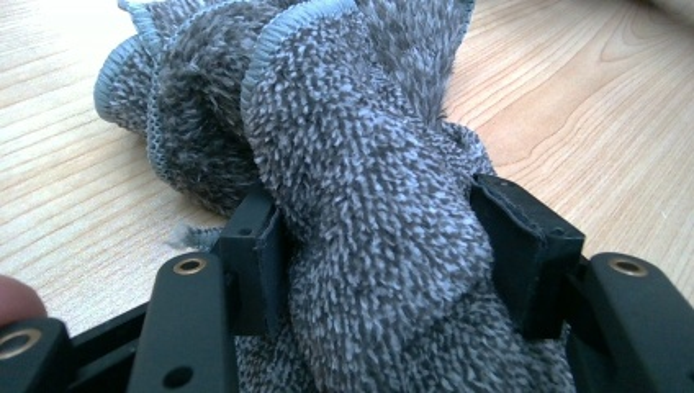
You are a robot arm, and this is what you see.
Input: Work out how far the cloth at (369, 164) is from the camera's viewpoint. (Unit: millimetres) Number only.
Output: 71
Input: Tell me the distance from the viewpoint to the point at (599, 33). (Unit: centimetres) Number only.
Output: 21
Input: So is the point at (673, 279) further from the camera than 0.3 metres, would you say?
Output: no
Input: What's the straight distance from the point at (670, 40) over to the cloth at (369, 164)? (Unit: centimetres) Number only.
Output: 26
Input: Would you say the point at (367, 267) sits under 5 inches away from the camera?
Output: yes
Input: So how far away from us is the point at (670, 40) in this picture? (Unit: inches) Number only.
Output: 8
